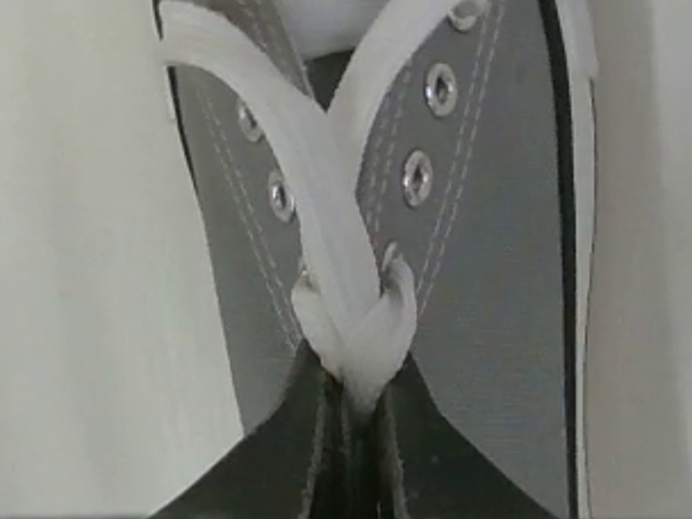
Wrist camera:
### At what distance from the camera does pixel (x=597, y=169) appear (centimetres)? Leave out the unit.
20.9

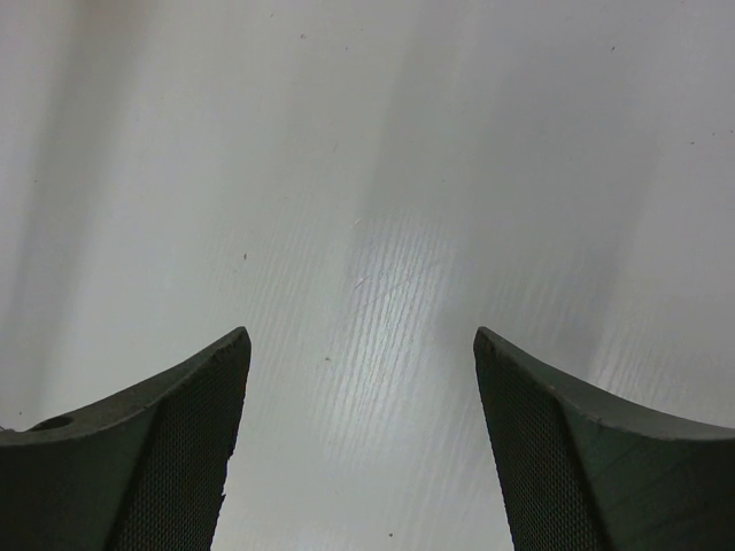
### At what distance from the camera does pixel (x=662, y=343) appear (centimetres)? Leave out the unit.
19.0

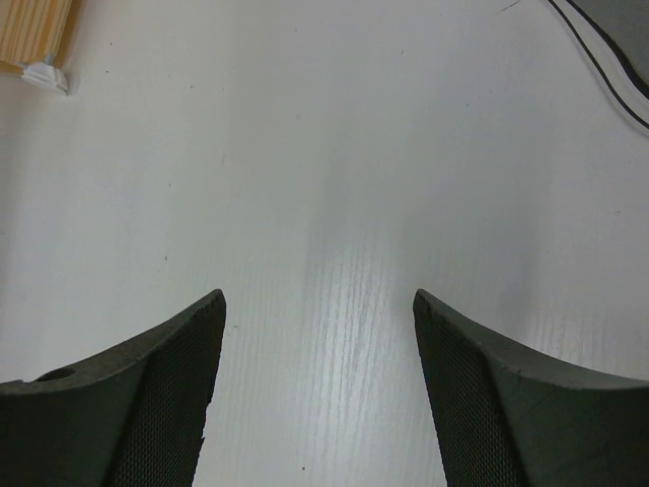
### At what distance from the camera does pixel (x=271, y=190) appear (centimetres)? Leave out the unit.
27.1

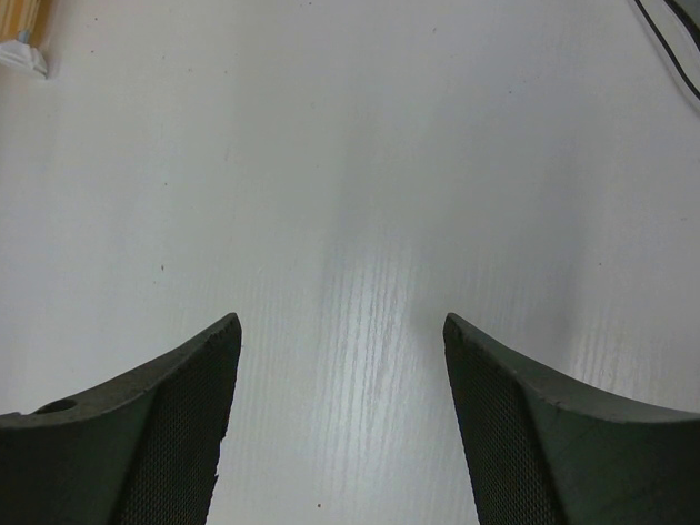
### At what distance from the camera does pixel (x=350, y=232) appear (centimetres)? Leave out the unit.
23.8

